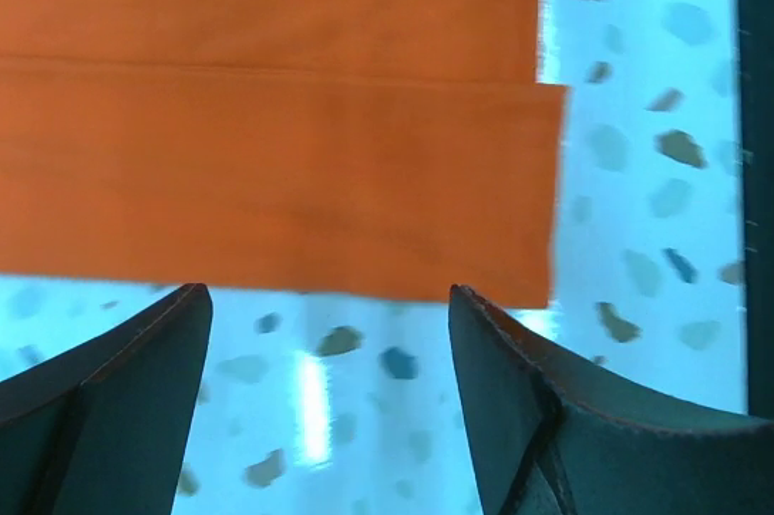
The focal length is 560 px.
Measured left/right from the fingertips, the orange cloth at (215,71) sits 5.2cm to the left.
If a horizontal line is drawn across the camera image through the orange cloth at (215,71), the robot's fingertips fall below it.
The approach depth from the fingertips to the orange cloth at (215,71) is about 11.8cm.
